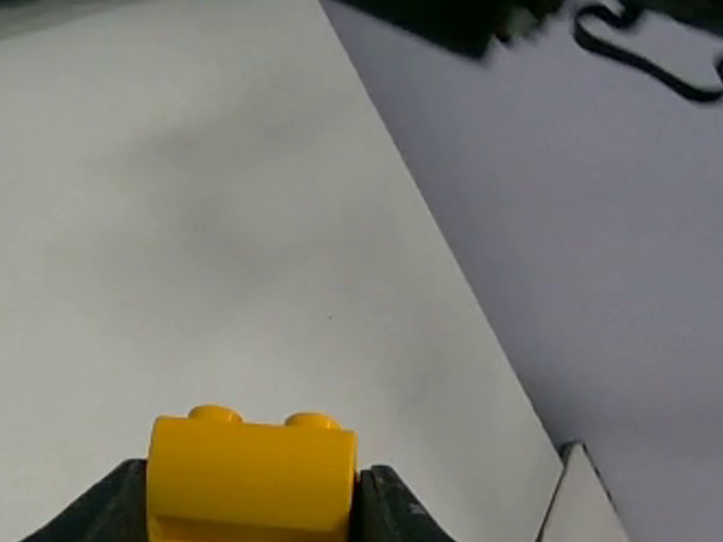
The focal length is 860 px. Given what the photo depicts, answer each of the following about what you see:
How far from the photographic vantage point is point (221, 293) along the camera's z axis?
50.1cm

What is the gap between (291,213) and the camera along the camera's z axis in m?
0.591

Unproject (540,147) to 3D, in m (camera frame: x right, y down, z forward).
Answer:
(0.151, -0.103, 0.767)

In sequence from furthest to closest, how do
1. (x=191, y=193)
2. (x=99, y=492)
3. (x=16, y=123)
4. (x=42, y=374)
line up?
(x=191, y=193) > (x=16, y=123) > (x=42, y=374) > (x=99, y=492)

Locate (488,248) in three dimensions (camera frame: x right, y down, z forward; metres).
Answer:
(0.116, -0.019, 0.817)

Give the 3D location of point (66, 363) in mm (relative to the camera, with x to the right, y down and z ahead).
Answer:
(-139, 43, 391)

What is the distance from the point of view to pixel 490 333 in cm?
78.6

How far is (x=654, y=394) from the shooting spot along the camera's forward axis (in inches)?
31.90

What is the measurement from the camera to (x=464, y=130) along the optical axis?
78.5 centimetres

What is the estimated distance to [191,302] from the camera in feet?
1.563

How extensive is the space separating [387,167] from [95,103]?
30.9 cm

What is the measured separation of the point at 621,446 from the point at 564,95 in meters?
0.341

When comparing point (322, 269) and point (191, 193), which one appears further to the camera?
point (322, 269)

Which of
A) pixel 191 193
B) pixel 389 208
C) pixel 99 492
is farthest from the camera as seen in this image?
pixel 389 208

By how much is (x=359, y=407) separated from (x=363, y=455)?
3.4cm

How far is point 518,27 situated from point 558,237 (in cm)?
51.5

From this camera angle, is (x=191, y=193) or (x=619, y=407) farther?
(x=619, y=407)

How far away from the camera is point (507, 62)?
752 mm

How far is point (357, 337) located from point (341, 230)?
0.277 ft

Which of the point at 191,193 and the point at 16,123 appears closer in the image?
the point at 16,123

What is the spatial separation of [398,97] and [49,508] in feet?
1.765

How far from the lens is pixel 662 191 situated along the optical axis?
2.442 feet

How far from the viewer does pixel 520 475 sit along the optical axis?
0.733 meters
